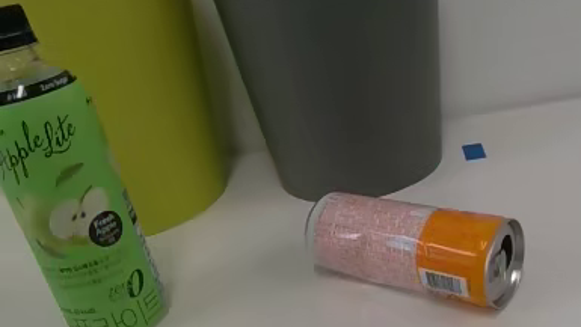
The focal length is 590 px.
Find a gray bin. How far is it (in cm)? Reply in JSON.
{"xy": [335, 41], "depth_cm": 43.6}
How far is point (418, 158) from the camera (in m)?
0.512
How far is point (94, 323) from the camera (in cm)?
36.3
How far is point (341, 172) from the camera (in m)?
0.495
